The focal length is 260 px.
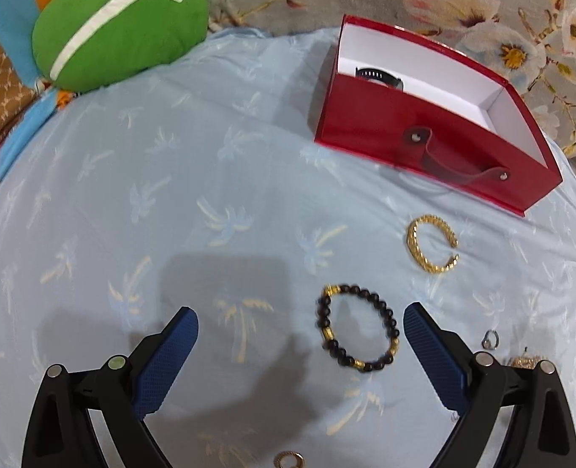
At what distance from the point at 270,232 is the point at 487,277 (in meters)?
0.222

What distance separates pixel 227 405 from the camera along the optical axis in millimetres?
137

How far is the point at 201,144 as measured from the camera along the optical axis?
9.77 inches

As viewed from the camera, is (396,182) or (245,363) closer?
(245,363)

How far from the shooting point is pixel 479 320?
18.1cm

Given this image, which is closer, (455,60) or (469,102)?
(455,60)

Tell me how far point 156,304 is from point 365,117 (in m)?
0.244

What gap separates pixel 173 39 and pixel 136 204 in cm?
37.2

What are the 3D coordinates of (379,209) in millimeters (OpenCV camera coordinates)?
(85, -22, 229)

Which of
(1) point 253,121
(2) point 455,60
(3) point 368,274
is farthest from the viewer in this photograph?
(2) point 455,60

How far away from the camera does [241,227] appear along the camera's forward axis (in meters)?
0.205

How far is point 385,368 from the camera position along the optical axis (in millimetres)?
159

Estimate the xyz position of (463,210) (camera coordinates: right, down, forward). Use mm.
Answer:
(197, -26, 245)

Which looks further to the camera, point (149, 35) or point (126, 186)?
point (149, 35)

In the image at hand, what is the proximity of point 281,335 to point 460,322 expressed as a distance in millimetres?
155

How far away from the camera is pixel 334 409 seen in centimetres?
14.2

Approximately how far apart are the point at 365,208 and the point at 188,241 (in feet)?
0.507

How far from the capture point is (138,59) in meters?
0.323

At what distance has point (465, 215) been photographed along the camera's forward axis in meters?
0.242

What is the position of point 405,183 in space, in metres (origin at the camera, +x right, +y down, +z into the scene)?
(0.124, -0.053, 0.251)

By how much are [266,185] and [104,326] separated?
0.180 metres

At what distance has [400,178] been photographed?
0.832ft

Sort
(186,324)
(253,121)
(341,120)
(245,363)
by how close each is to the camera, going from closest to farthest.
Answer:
1. (186,324)
2. (245,363)
3. (341,120)
4. (253,121)
